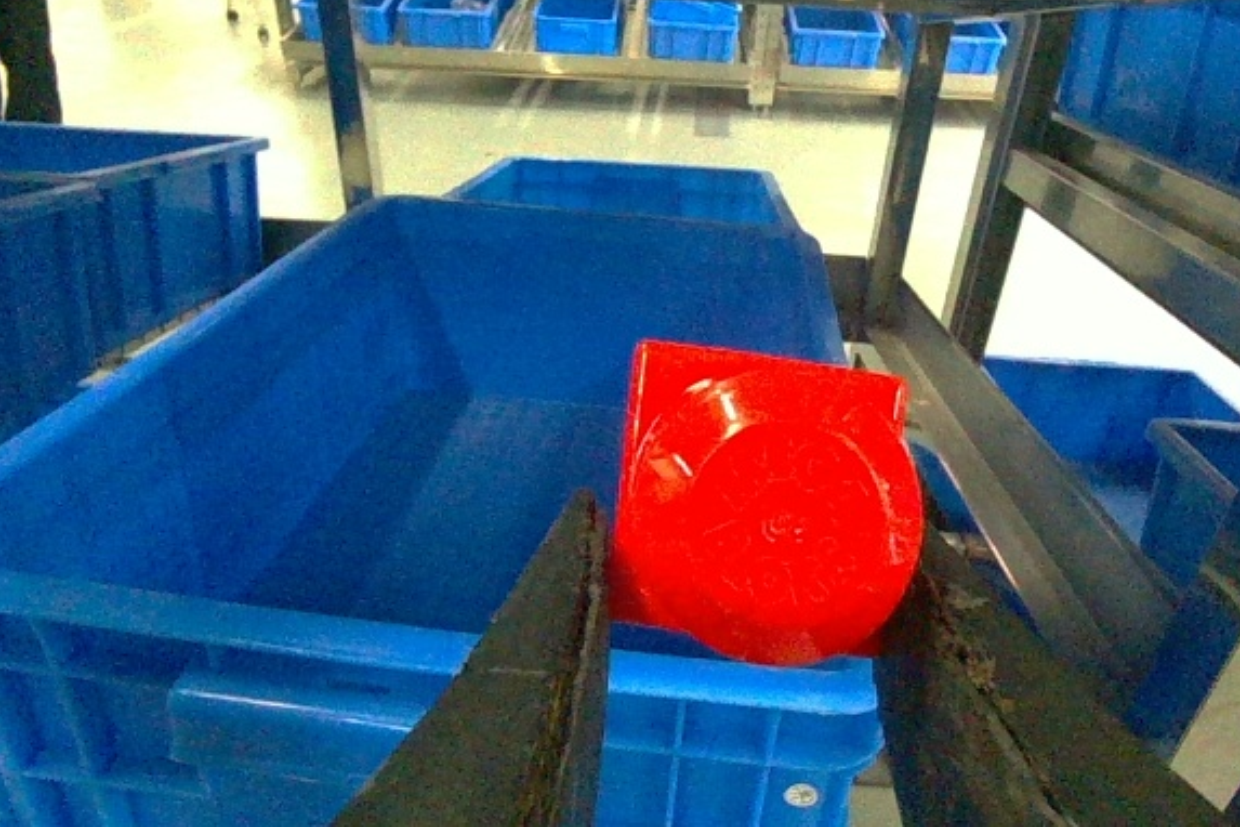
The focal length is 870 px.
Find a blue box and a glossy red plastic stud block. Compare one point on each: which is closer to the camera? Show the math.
Blue box: pixel (174, 241), depth ≈ 90.5 cm
Glossy red plastic stud block: pixel (769, 492), depth ≈ 7.8 cm
Compare the depths: 7.8 < 90.5
Closer to the camera: glossy red plastic stud block
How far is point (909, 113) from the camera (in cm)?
97.5
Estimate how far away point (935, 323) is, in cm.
90.7
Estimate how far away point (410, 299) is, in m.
0.670
